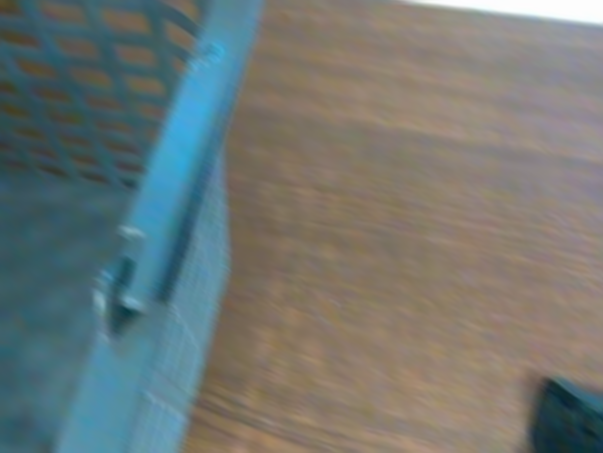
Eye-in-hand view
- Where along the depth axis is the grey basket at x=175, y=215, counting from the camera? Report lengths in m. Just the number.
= 0.153
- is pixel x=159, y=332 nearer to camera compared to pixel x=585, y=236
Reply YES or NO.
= YES
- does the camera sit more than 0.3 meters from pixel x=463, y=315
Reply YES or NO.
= YES
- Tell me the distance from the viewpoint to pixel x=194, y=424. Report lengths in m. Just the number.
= 0.393
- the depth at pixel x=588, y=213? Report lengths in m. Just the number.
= 0.458
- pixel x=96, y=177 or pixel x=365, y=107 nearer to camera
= pixel x=96, y=177
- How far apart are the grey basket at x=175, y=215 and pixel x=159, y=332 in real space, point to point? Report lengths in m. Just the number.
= 0.032
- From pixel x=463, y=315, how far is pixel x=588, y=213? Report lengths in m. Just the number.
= 0.135
